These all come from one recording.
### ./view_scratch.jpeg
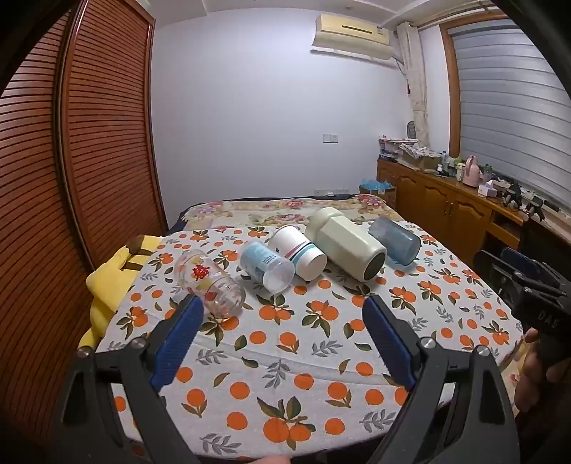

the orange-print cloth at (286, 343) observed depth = 24 cm
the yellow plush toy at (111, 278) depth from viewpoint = 42 cm
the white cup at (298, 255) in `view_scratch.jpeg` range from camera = 34 cm
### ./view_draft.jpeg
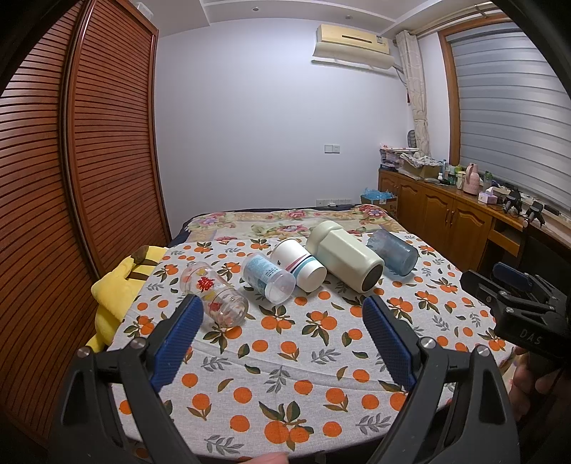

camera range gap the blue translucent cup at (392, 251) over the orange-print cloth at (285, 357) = 16 cm
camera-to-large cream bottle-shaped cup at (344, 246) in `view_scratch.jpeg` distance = 33 cm
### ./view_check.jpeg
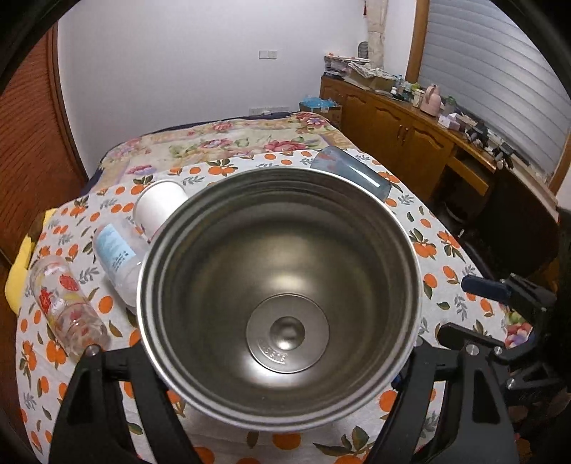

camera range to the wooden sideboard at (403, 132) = 121 cm
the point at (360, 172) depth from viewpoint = 25 cm
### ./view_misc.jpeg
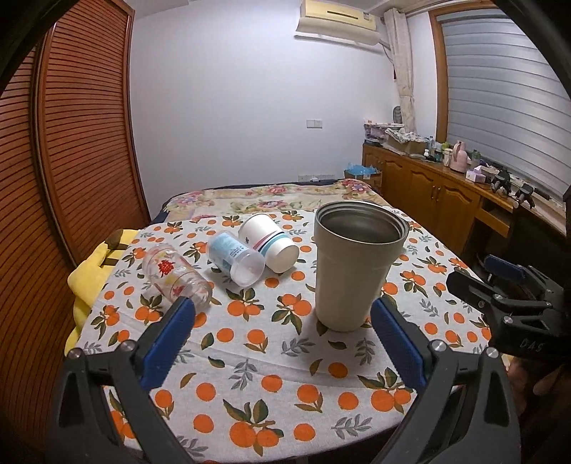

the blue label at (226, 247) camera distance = 30 cm
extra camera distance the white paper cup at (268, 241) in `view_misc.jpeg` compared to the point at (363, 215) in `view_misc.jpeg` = 9 cm
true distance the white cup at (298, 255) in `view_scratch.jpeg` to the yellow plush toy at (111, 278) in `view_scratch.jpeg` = 48 cm
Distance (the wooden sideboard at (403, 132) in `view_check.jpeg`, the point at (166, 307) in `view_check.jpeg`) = 160 cm
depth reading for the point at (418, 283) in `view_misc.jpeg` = 30 cm
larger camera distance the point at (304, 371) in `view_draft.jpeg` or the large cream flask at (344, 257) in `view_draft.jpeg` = The large cream flask at (344, 257) in `view_draft.jpeg`
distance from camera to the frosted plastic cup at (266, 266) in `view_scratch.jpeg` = 30 cm
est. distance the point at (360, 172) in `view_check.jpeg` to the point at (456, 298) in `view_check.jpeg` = 21 cm
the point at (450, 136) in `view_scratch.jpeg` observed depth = 148 cm
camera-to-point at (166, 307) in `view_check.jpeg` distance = 8 cm
